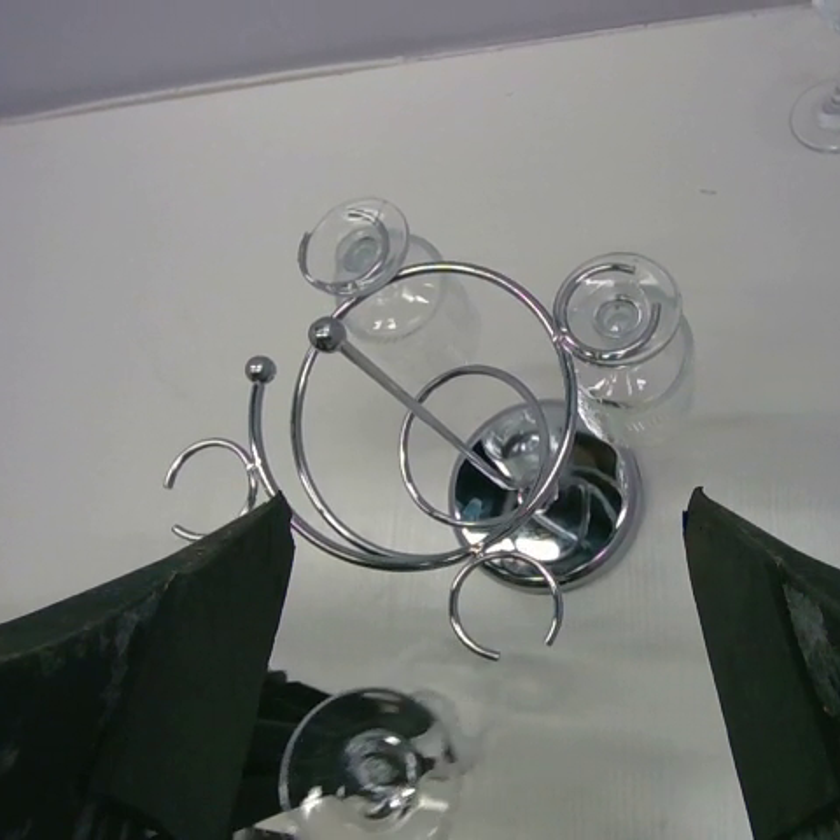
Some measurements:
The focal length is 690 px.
Relative to where the hand is now, is the hook @ 469,643 left or right?

Left.

Approach-axis distance from fingertips to the hook @ 469,643, please. (Unit: cm)

12.0 centimetres.

